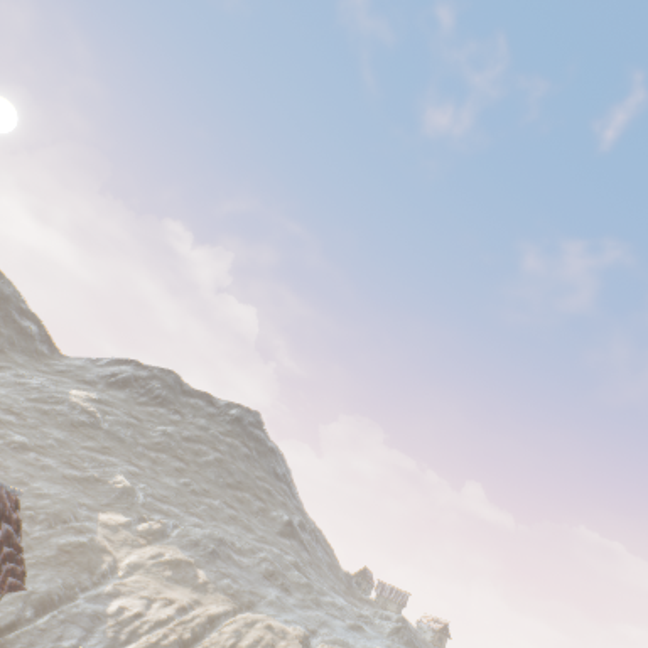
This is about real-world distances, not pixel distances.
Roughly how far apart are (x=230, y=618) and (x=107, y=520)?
766 inches

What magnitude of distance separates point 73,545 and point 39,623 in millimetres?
12532

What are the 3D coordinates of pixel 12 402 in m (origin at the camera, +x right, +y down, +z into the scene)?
(-44.83, 12.37, 84.44)

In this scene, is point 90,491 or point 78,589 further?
point 90,491

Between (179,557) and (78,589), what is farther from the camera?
(179,557)

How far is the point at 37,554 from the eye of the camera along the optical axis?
166ft

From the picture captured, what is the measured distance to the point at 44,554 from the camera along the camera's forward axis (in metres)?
50.9

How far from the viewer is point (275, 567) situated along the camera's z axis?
76684mm

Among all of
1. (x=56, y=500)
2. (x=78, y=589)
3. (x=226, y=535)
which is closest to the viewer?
(x=78, y=589)

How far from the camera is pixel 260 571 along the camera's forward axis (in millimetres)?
73702

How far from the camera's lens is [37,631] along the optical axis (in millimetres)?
40771

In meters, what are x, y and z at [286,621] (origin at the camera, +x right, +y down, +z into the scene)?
(-3.91, 33.59, 58.46)

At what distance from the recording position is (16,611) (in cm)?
4189

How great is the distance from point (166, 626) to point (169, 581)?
383 inches

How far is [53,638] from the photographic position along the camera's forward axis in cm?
4079

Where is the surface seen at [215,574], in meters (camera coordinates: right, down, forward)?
(-12.49, 30.23, 63.72)

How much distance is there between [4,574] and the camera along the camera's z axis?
2020 centimetres

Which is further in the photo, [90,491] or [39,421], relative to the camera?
[39,421]

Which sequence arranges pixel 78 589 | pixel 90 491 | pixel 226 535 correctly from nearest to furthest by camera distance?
pixel 78 589 → pixel 90 491 → pixel 226 535

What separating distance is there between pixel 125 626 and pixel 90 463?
36.8 meters

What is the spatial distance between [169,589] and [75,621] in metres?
13.3

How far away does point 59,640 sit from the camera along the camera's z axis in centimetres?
4094

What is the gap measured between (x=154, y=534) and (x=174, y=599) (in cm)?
1470
